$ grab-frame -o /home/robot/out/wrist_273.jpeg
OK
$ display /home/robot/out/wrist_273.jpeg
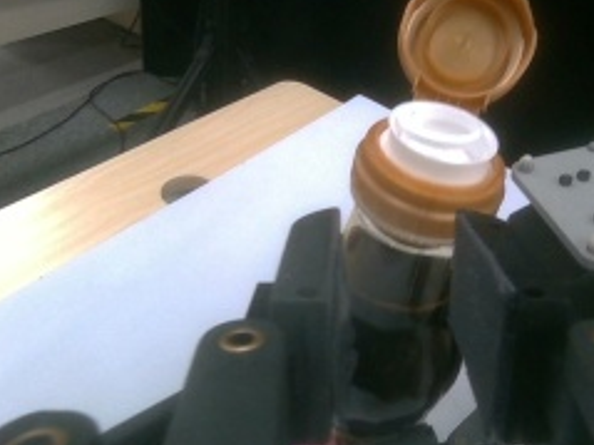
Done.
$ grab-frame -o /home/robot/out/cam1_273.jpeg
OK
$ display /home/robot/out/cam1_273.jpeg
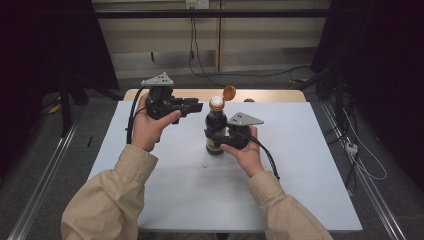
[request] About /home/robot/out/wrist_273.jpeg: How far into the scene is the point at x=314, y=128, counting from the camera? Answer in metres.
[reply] about 0.565 metres
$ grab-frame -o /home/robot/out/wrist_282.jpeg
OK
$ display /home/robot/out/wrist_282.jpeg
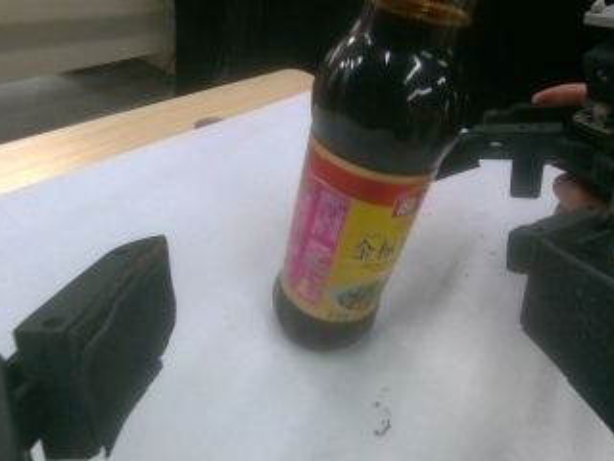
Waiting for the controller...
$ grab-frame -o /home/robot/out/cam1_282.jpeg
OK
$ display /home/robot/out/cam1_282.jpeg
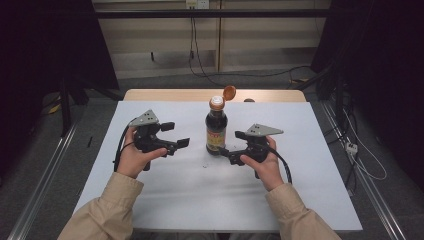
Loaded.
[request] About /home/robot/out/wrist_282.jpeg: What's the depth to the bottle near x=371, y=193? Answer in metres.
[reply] about 0.173 metres
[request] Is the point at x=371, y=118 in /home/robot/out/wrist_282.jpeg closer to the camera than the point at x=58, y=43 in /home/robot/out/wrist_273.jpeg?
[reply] yep
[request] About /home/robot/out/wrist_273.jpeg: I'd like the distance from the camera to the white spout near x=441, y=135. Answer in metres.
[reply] about 0.129 metres
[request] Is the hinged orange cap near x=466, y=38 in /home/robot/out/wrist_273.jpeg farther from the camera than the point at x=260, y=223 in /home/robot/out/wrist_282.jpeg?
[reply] nope
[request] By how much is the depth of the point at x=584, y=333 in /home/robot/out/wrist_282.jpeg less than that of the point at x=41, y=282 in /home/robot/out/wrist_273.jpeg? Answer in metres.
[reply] 0.301 metres
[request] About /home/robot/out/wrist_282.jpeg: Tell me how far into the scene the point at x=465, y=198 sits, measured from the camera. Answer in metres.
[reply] about 0.417 metres
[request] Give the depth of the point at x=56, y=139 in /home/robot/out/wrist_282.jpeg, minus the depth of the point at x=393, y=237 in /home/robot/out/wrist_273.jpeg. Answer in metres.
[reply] 0.267 metres
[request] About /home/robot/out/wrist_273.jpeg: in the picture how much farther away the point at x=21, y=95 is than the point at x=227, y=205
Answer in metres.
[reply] about 1.273 metres
